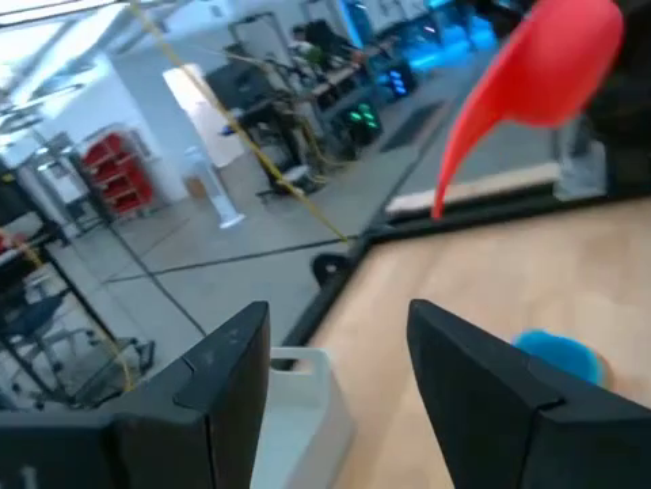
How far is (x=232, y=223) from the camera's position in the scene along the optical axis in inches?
180.16

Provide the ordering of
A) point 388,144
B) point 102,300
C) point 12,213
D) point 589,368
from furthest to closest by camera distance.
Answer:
point 388,144 → point 102,300 → point 12,213 → point 589,368

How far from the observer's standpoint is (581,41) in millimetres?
181

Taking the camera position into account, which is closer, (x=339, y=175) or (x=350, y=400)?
(x=350, y=400)

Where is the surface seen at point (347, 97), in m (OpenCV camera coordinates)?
(0.227, -1.545, 4.651)

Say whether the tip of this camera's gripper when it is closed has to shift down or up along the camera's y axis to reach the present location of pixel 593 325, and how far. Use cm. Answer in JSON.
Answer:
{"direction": "down", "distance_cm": 5.2}

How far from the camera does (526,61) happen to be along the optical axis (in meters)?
0.187

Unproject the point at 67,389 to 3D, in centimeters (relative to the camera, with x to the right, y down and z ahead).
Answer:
(-159.8, 89.3, 258.7)

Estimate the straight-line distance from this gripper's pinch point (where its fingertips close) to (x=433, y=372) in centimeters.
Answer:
2.8

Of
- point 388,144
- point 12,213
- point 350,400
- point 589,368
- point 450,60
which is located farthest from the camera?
point 450,60

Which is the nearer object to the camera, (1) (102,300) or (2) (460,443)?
(2) (460,443)

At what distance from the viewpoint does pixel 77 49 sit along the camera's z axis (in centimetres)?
446.1

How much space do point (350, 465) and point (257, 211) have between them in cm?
429.3

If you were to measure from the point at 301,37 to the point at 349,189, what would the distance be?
2081 millimetres

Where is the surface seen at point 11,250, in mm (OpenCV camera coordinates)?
(-1744, 33, 2309)

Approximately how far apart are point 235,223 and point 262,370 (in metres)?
4.549

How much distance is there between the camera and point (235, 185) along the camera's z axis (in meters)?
5.149

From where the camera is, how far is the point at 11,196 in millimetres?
2309

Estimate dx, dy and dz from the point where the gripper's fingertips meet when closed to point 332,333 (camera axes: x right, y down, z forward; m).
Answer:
(0.006, 0.095, 0.462)

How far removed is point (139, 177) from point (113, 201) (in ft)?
1.337

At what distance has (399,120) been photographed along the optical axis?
499.4 cm

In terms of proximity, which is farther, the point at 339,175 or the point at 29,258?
the point at 339,175

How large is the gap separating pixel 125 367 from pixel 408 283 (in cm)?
252.3

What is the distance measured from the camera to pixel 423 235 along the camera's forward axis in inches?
27.66

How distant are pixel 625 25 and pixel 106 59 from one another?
5374mm

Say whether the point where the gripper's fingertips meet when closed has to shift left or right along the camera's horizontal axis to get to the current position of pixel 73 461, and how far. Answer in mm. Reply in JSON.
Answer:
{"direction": "left", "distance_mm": 24}

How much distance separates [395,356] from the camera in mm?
483
